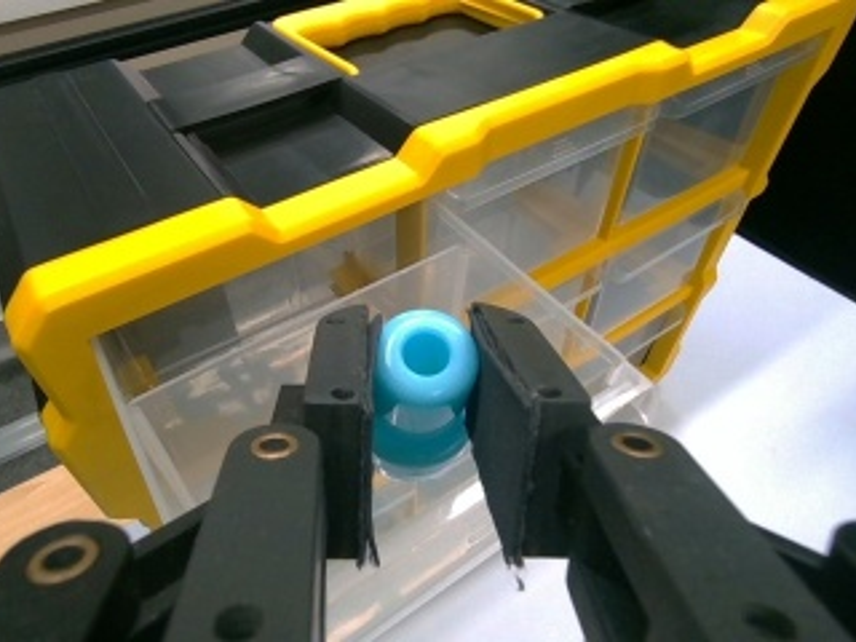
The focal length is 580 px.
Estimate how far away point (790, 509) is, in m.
0.418
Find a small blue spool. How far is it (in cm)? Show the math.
Position in the image: (426, 349)
Opposite edges: (426, 311), (426, 474)
Size in the image = 474 − 311 = 163 px
Real size ≈ 2.8 cm
Depth = focal length × real size / size in the image = 580 × 2.8 / 163 = 10.0 cm
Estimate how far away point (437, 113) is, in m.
0.203
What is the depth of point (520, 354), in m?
0.087
